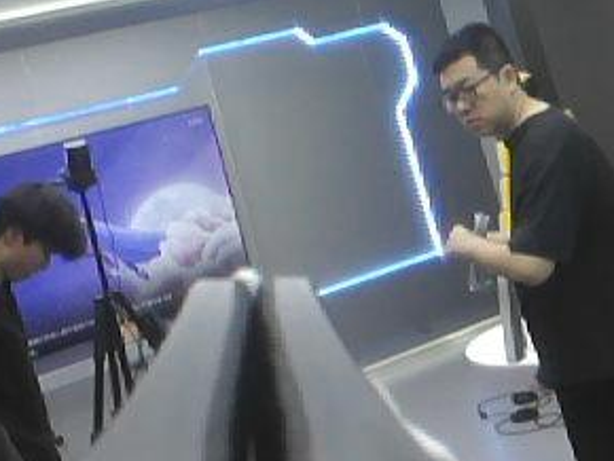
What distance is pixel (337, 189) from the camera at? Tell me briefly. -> 5.07 metres.
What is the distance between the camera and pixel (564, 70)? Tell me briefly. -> About 5.56 metres from the camera.
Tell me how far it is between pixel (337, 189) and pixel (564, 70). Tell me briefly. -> About 1.45 metres.
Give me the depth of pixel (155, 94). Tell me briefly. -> Around 4.83 metres.
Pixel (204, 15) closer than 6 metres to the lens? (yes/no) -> yes
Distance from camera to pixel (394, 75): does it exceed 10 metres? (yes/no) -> no
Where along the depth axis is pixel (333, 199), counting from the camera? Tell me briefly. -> Approximately 5.06 metres.
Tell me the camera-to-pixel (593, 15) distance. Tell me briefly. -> Estimated at 5.30 metres.
